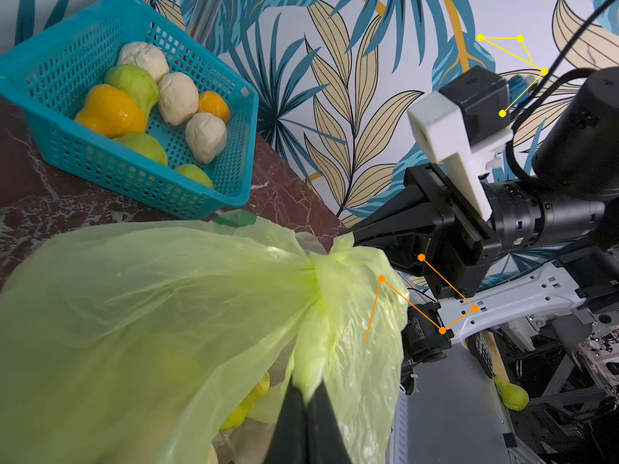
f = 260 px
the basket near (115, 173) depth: 31 cm
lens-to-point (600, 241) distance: 23 cm
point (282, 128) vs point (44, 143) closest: point (44, 143)
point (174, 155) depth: 45 cm
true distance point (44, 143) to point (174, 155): 18 cm
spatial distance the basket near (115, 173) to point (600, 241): 50 cm
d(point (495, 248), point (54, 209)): 44 cm
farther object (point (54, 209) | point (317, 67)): point (317, 67)
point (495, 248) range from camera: 18 cm
